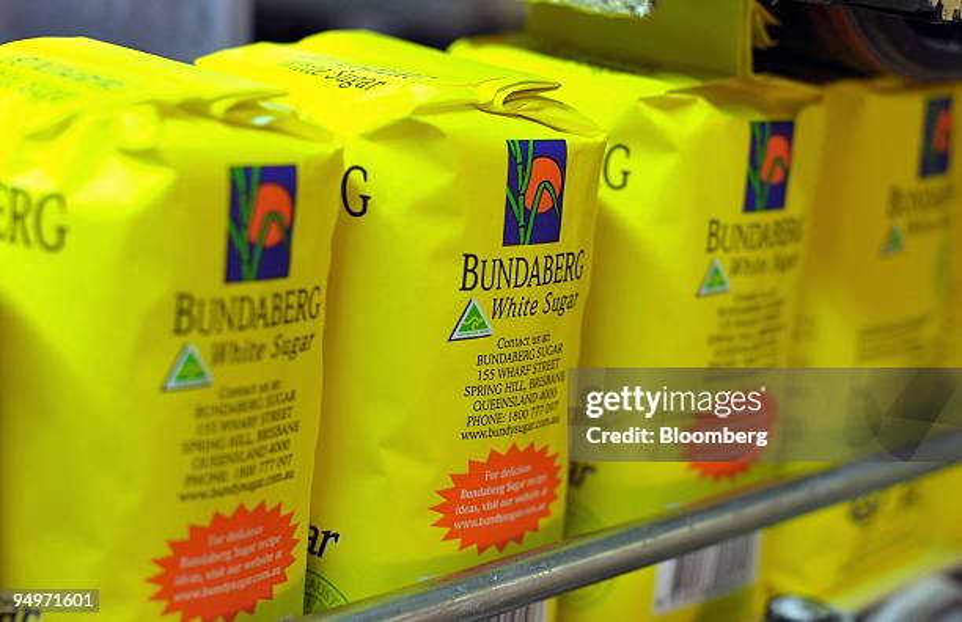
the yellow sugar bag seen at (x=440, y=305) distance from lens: 62 cm.
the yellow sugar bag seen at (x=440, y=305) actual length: 16 cm.
